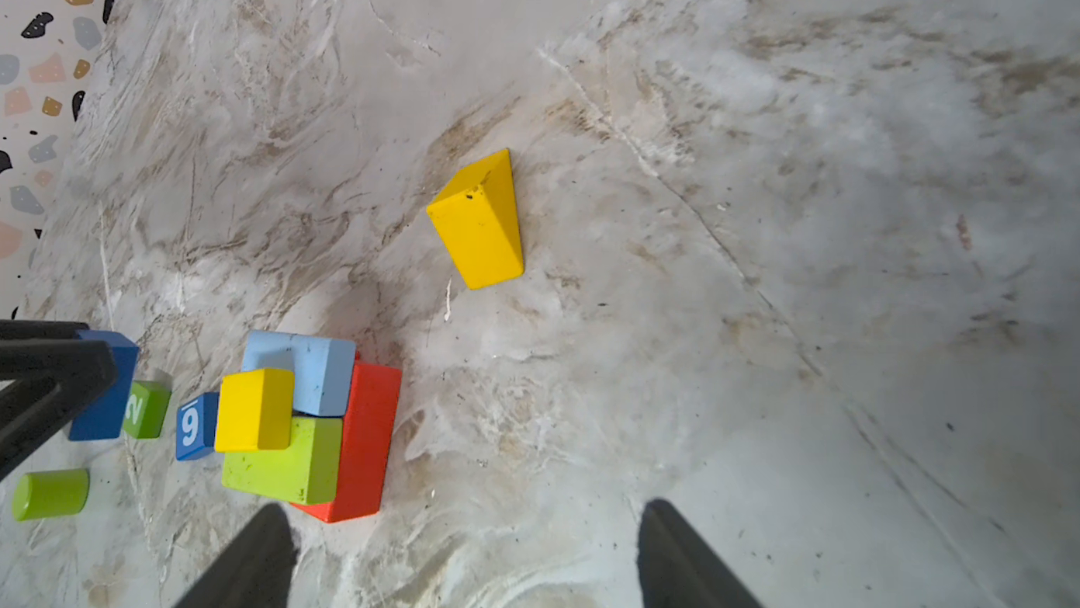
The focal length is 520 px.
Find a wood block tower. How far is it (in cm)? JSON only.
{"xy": [310, 426], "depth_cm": 20.9}
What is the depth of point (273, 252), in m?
0.332
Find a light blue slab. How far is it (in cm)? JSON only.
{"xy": [321, 371], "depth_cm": 21.2}
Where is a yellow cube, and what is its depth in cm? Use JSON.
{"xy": [256, 411], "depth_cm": 20.7}
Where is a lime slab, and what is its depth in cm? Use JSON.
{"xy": [285, 466], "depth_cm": 21.0}
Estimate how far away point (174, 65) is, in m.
0.504
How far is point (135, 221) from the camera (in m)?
0.465
